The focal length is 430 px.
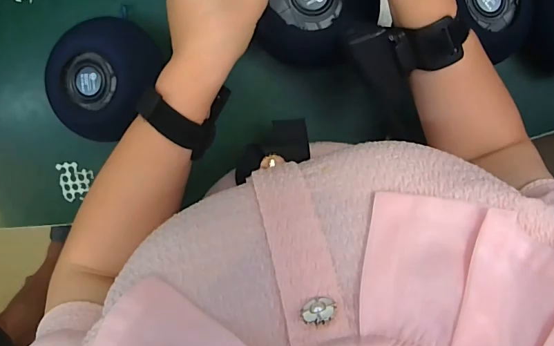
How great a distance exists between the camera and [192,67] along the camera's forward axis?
29.8 centimetres

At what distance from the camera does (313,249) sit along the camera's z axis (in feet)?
0.677

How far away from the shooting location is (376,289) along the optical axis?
0.623ft

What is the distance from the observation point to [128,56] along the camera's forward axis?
0.394m

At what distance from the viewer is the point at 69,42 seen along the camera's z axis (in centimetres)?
38.2

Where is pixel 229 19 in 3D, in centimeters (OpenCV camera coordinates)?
(-3.4, -11.3, 29.8)

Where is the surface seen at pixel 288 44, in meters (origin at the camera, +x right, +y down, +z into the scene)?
(0.012, -0.121, 0.389)

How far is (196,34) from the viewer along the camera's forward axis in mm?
294

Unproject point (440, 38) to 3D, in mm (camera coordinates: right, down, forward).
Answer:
(124, -94, 287)

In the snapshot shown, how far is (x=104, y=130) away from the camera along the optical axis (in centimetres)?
41.2

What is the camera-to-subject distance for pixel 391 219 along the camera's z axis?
20.5cm

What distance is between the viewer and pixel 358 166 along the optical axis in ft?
0.769
